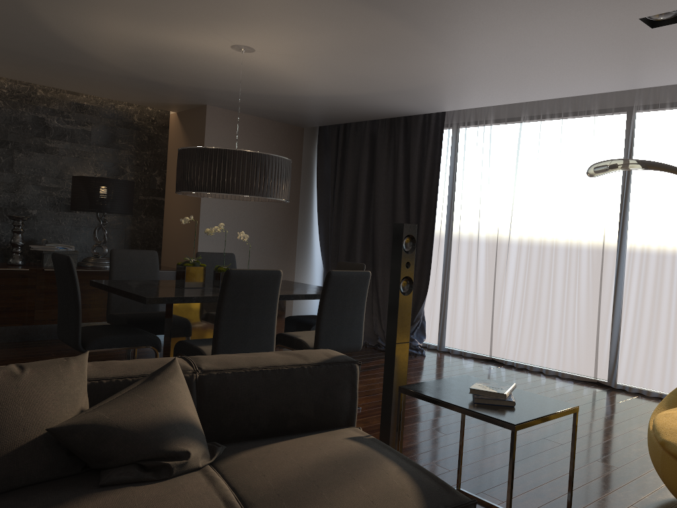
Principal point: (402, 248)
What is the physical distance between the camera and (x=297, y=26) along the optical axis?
3.71 metres

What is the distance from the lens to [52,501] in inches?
59.4

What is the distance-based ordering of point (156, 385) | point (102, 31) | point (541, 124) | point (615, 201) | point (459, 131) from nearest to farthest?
point (156, 385), point (102, 31), point (615, 201), point (541, 124), point (459, 131)

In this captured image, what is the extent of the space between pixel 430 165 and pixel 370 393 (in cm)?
274

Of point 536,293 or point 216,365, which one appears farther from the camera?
point 536,293

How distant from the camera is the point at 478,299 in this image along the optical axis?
236 inches

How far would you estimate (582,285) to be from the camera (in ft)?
17.4

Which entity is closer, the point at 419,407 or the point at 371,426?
the point at 371,426

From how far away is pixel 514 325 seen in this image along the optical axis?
576 centimetres

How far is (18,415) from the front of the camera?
5.37ft

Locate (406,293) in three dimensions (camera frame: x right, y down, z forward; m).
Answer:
(0.02, 0.22, 2.84)

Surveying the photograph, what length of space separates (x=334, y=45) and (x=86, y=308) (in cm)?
378

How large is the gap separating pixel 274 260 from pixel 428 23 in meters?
4.21

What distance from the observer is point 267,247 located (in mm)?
6967

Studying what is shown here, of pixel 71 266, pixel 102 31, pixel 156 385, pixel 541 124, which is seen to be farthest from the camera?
pixel 541 124

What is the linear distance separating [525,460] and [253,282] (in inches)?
72.2

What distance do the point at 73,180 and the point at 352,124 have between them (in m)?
3.06

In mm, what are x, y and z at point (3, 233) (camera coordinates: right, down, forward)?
(-4022, -152, 5865)

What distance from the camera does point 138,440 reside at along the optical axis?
1.71 meters

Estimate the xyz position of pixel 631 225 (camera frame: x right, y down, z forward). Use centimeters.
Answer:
(200, -20, 508)

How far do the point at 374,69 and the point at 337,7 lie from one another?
1.18m

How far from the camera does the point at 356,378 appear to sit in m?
2.49
